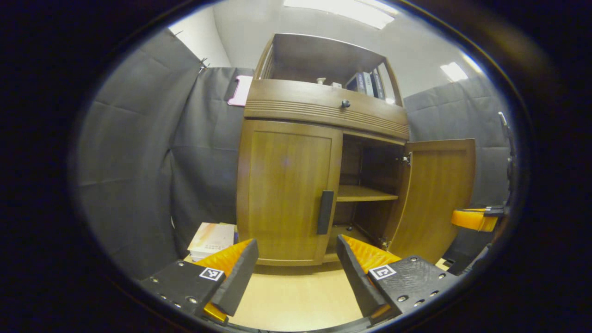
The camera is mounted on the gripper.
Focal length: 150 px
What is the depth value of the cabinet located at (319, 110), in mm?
410 mm.

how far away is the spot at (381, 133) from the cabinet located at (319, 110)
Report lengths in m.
About 0.23 m.

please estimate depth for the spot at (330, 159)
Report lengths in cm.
Roughly 42 cm from the viewpoint.

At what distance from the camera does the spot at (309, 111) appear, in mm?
408 mm, roughly.

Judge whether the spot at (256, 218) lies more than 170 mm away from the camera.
Yes.

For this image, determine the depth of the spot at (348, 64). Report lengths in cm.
59 cm.

